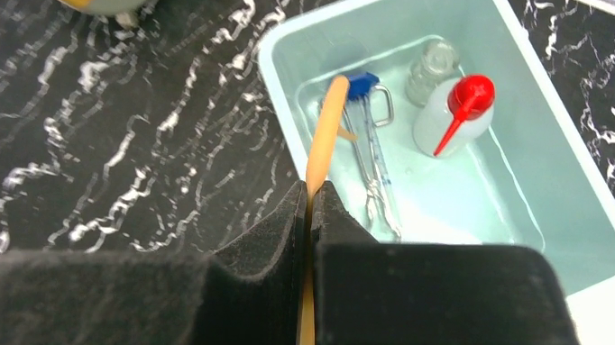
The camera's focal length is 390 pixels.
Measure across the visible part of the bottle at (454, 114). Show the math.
Actual span ≈ 5.6 cm
Endpoints: (436, 87), (472, 139)
Apparent span = sqrt((472 - 436)^2 + (139 - 87)^2) = 63 px
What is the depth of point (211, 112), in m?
0.47
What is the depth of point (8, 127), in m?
0.47
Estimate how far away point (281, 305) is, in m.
0.08
